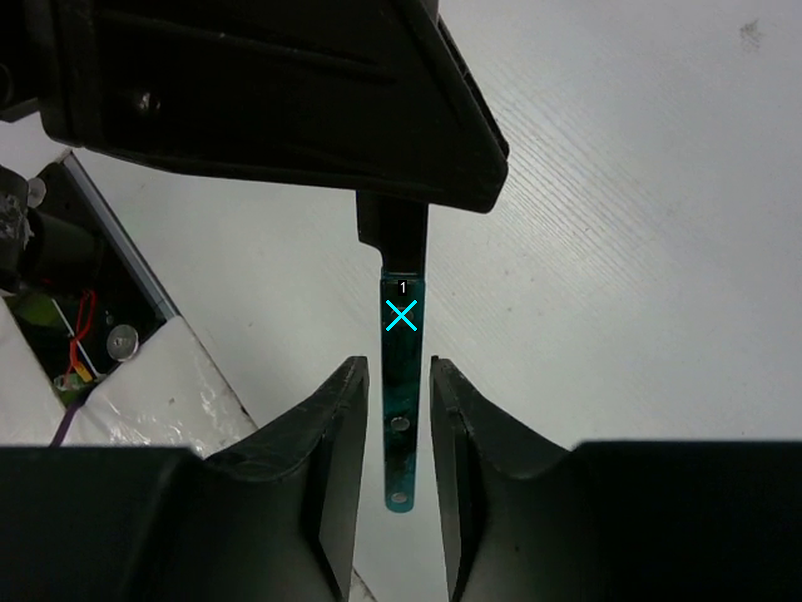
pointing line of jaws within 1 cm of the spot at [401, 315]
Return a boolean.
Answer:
False
